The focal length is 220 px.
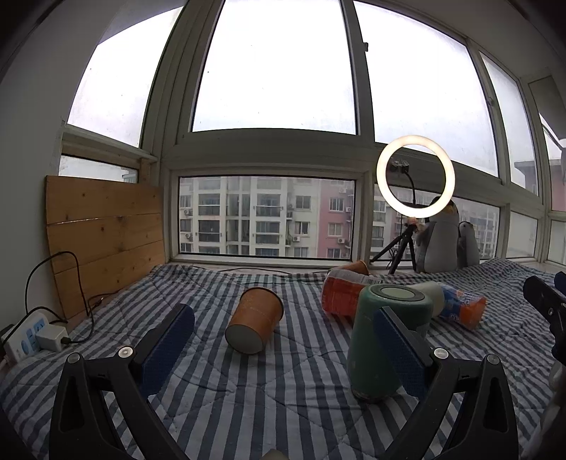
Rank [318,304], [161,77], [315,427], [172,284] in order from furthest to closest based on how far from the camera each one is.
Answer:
[161,77]
[172,284]
[318,304]
[315,427]

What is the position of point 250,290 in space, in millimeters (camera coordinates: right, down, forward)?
(-52, 76, 328)

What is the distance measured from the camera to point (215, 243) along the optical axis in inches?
30.46

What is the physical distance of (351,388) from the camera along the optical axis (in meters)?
0.197

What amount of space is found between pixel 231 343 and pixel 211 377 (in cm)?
6.1

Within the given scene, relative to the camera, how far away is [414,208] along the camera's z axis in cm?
58.7

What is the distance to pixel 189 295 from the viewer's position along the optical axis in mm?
431

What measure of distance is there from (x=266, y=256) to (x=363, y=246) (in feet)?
1.136

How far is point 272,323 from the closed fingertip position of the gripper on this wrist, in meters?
0.177

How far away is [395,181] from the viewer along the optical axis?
0.638 meters

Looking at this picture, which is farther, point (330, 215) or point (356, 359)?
point (330, 215)

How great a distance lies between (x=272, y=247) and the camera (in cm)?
77.8

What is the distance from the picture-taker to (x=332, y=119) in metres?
0.666

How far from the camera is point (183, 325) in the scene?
0.093 m

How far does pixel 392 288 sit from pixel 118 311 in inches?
17.56

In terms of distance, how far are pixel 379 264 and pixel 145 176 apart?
0.866 metres

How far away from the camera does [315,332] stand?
0.325 m

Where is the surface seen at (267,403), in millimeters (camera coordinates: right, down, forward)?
(-17, 166, 177)

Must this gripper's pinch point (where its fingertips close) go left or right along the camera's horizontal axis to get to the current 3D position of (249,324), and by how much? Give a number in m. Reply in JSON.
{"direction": "left", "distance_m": 0.042}

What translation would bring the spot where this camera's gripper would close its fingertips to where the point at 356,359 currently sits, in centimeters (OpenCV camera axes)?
(6.9, 7.9, 4.8)

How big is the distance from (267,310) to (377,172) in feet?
1.835

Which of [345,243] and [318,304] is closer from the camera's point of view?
[318,304]

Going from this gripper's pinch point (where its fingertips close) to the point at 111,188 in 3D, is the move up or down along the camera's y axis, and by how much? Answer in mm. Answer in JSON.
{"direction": "up", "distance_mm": 166}

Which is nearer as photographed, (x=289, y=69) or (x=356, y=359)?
(x=356, y=359)

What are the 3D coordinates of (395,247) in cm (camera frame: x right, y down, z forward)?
(37.3, 2.2, 66.4)

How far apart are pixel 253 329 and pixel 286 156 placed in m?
0.556

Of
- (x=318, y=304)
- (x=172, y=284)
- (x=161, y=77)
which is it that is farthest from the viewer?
(x=161, y=77)
